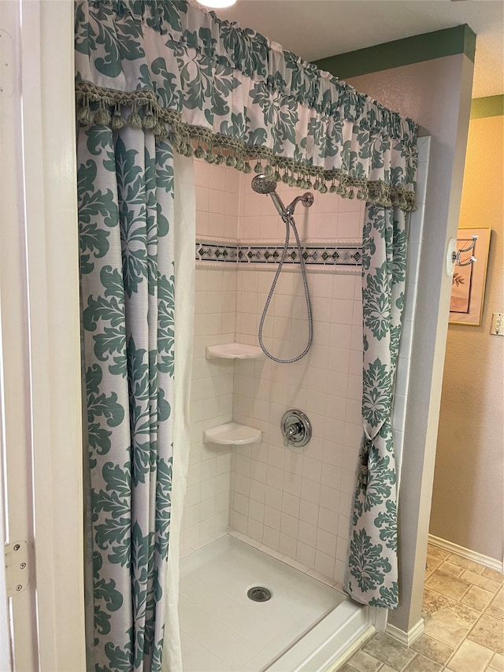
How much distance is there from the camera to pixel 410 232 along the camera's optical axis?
2010 millimetres

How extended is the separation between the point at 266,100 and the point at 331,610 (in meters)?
2.06

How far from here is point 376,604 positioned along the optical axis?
2066 millimetres

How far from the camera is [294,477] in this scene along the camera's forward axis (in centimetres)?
248

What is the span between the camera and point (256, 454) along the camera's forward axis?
104 inches

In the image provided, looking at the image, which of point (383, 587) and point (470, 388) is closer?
point (383, 587)

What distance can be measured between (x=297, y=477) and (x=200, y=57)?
1940 mm

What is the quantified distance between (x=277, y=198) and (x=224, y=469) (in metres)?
1.47

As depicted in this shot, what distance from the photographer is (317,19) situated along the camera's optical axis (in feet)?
6.24

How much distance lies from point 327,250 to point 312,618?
166 centimetres

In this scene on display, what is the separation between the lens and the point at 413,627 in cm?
216

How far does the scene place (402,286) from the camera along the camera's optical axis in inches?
77.7

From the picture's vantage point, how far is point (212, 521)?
2.69 meters

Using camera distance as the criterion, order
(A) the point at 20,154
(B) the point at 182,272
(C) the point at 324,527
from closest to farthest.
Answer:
(A) the point at 20,154 → (B) the point at 182,272 → (C) the point at 324,527

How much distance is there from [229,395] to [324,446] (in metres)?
0.62

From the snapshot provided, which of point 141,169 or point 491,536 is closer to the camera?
point 141,169

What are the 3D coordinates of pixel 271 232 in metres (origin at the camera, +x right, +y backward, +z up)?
(0.10, -2.48, 0.52)

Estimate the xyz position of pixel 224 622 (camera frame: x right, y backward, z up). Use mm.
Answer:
(-124, -2162, -1270)

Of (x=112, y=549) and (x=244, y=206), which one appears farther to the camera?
(x=244, y=206)

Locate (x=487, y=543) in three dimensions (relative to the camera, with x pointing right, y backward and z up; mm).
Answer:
(1337, -2766, -1174)

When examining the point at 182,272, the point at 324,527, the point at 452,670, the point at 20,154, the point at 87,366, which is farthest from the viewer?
the point at 324,527

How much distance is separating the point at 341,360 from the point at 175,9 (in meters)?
1.57

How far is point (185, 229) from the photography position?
1201mm
